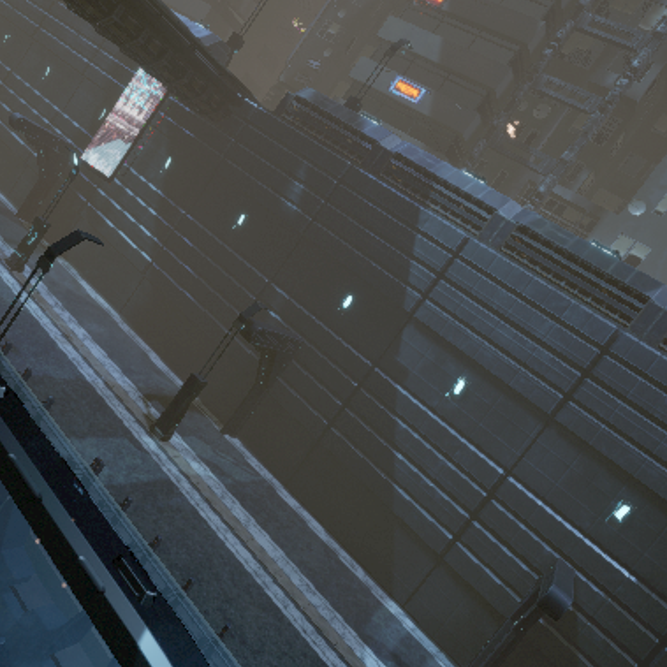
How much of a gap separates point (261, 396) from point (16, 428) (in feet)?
56.6

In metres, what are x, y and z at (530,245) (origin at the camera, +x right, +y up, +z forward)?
(7.16, 3.25, 20.51)

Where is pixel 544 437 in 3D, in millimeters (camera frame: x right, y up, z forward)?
(6966, -3382, 18905)

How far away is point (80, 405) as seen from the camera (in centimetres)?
1762

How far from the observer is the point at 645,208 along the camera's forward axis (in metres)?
30.0

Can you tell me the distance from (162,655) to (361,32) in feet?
135

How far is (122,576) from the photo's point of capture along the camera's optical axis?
483cm

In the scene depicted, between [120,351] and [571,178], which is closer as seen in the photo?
[120,351]

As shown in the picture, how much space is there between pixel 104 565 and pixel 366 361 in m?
17.1

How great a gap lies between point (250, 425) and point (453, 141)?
20.1 metres

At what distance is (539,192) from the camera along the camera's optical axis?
3095 cm

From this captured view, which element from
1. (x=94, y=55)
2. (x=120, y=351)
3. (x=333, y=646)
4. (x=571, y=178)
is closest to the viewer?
(x=333, y=646)

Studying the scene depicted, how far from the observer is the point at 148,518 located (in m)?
15.0

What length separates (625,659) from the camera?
16996 mm

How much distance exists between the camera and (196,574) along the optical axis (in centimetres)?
1432

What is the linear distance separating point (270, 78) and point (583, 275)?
42.6m

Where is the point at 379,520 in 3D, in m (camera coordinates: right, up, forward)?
(1.64, -6.67, 20.66)

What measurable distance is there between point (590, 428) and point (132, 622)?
16.8m

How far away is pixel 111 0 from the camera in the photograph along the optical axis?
62.5 ft

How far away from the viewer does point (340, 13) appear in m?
38.0

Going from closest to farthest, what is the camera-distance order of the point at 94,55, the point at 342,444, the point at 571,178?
the point at 342,444 < the point at 94,55 < the point at 571,178

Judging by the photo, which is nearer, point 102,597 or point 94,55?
point 102,597

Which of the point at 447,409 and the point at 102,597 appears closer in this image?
the point at 102,597
